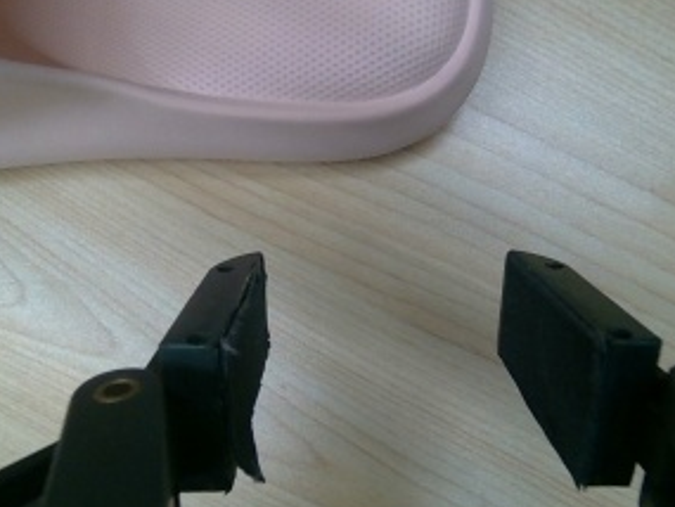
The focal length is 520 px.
Question: For this image, is the spot at pixel (228, 453) less than 0.11 m away from the camera?
Answer: yes

Question: How far is the spot at pixel (351, 20) from the spot at pixel (498, 268) in m? Number only.
Answer: 0.091

Question: Say which is more distant from the camera: the spot at pixel (498, 268) or the spot at pixel (351, 20).
Answer: spot at pixel (498, 268)

Question: State how much farther from the camera the spot at pixel (159, 24) is than the spot at pixel (650, 347). Measure in m. Number only.
Answer: 0.085

